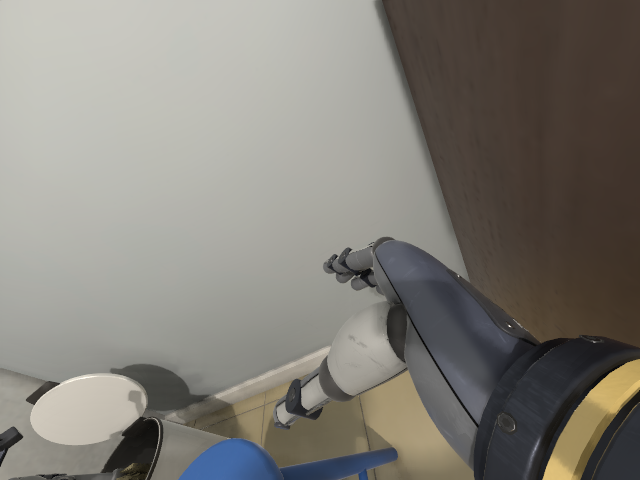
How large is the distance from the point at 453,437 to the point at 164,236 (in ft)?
1.909

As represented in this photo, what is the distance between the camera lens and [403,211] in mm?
521

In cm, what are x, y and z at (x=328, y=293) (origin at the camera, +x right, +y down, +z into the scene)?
(2.4, 15.4, 65.8)

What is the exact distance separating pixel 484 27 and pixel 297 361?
93.1 cm

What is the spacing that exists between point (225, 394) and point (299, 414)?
1040mm

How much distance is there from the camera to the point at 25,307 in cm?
58.2

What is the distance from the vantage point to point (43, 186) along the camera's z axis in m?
0.418

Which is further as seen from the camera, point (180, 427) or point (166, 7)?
point (180, 427)

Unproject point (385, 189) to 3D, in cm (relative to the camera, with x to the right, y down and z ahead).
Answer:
(13.9, -10.7, 48.5)

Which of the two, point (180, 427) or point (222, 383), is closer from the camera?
point (180, 427)

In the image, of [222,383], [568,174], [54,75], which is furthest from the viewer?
[222,383]

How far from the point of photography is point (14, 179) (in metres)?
0.407

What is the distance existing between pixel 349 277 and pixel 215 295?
52.0 centimetres

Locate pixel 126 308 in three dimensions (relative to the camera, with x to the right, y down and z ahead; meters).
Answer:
(-0.522, 0.185, 0.618)

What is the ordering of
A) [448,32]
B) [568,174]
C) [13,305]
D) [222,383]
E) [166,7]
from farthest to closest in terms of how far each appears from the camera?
[222,383]
[13,305]
[166,7]
[448,32]
[568,174]

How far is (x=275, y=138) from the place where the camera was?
1.338 feet

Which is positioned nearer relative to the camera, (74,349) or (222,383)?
(74,349)

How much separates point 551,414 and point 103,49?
53.7cm

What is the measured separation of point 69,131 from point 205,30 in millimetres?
279

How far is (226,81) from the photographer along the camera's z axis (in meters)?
0.354

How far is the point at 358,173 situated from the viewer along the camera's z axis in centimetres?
46.0

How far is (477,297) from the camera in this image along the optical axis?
8.4 centimetres

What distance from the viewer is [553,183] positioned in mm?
209
